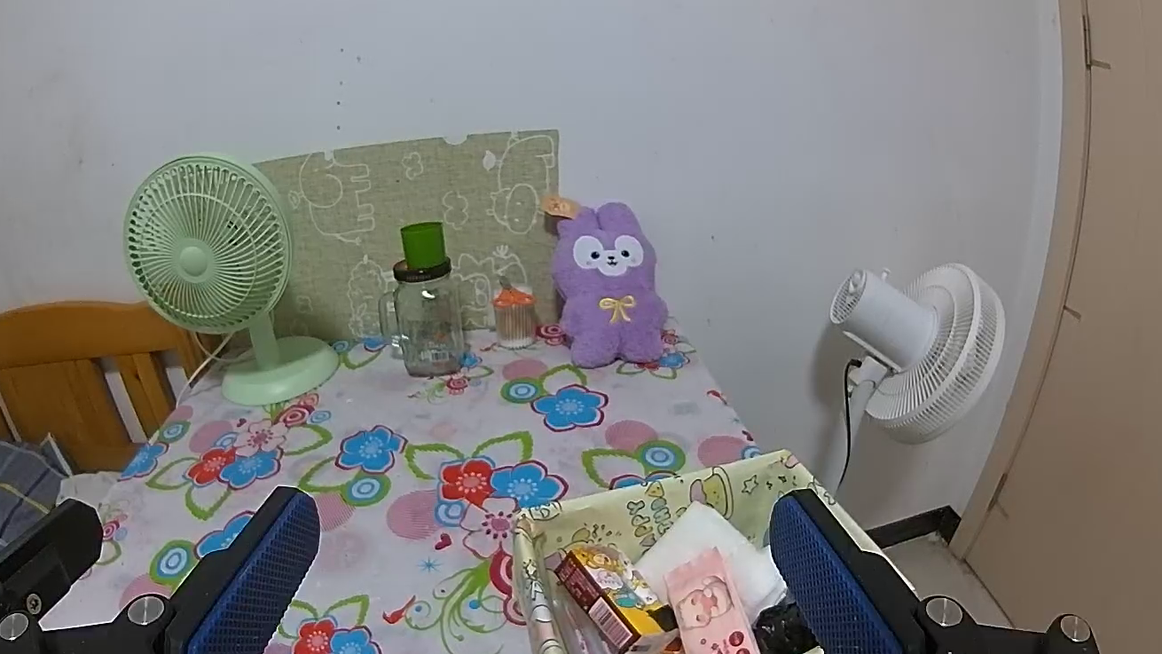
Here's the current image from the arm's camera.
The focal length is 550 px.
Horizontal move in the image needed to bring the pink wipes pack at 717,636 to the white fan at 934,340: right.
The white fan at 934,340 lies, in relation to the purple plush at 603,263, on the right side of it in the image.
the purple plush at 603,263 is the destination; in depth from the camera, the pink wipes pack at 717,636 goes farther
the depth move for the white fan at 934,340 to reach the pink wipes pack at 717,636, relative to the camera, is closer
The vertical direction in the picture that takes the purple plush at 603,263 to the pink wipes pack at 717,636 is down.
